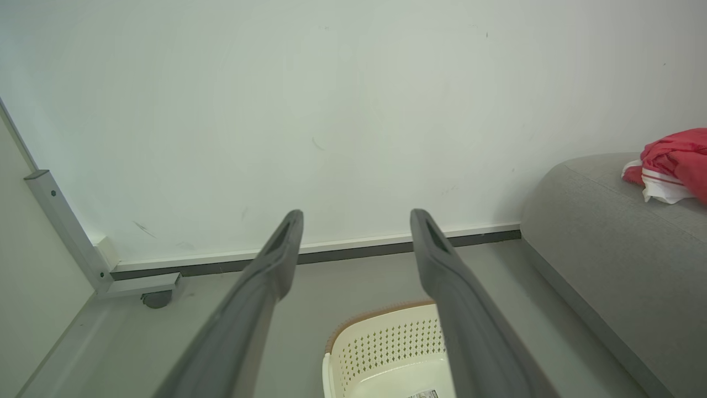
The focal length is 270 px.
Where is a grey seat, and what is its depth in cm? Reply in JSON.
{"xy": [617, 246], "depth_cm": 46.7}
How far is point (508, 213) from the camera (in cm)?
82.4
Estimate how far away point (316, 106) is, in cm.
57.9
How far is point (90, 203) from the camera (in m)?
0.579
